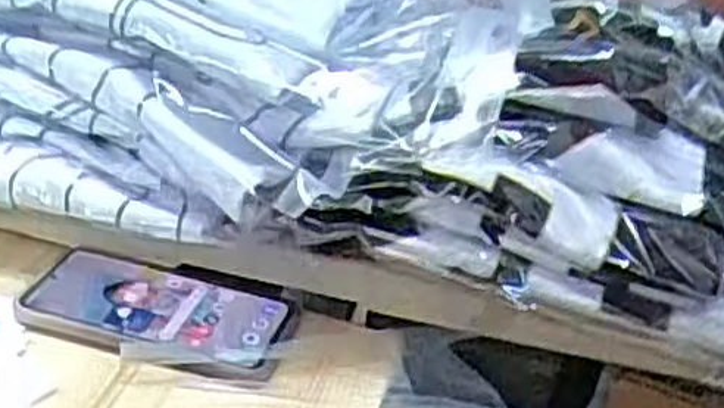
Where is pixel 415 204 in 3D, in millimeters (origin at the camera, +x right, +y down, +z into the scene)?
(31, 0, 569)

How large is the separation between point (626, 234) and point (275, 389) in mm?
222

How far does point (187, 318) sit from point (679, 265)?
0.295 meters

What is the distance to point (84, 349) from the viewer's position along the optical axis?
0.591 meters

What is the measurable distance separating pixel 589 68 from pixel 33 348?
36.7cm

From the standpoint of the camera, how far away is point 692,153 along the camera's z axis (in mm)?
570

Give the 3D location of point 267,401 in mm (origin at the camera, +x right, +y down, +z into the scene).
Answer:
(-56, 116, 581)

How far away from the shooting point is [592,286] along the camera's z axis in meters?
0.560

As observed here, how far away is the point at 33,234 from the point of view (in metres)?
0.705

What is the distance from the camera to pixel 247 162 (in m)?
0.572

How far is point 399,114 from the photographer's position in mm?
572

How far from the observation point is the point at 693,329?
1.828ft

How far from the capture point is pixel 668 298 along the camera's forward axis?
554 millimetres

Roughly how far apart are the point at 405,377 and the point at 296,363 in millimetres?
68

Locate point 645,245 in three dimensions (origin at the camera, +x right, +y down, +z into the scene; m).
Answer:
(0.158, 0.023, 0.554)

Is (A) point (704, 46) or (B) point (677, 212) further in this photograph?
(A) point (704, 46)

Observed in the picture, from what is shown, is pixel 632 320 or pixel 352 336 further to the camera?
pixel 352 336

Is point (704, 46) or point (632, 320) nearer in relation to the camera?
point (632, 320)

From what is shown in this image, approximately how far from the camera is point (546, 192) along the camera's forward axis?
0.556 metres

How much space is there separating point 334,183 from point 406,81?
72 mm

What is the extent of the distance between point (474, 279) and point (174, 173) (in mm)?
194

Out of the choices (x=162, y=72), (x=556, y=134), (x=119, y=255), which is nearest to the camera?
(x=556, y=134)

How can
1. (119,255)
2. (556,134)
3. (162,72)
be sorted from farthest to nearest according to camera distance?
1. (119,255)
2. (162,72)
3. (556,134)
